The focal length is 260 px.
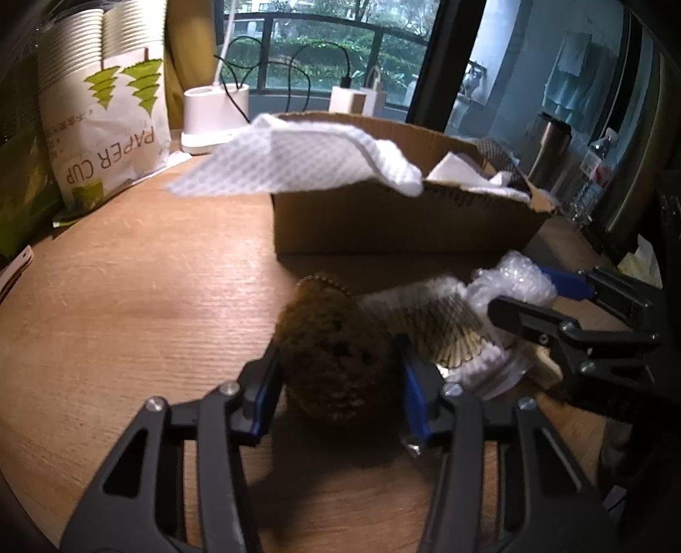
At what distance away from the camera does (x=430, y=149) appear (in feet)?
0.838

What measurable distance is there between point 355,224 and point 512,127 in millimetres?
2339

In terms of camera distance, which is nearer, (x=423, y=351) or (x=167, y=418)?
(x=167, y=418)

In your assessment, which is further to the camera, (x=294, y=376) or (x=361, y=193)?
(x=361, y=193)

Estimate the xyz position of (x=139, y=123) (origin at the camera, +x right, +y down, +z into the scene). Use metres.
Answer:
(-0.194, -0.147, 0.165)

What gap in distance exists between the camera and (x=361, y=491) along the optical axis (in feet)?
0.296

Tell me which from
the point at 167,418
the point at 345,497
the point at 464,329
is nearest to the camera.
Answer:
the point at 167,418

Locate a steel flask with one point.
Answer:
(549,144)

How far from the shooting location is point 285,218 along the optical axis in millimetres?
150

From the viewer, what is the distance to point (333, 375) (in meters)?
0.096

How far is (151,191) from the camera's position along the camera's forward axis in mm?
202

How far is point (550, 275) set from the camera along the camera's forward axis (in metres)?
0.138

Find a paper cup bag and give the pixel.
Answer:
(106, 127)

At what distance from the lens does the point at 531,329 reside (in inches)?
3.88

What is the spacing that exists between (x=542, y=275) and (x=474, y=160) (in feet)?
0.649

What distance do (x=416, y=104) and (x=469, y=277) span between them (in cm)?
47.1

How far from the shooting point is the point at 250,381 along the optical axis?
0.083 meters

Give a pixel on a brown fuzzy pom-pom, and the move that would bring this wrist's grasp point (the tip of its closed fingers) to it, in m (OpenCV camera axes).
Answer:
[336,353], offset (-0.001, -0.003, -0.030)

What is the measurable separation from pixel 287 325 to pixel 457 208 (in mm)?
134

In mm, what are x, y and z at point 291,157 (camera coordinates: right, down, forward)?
(-18, -45, 91)
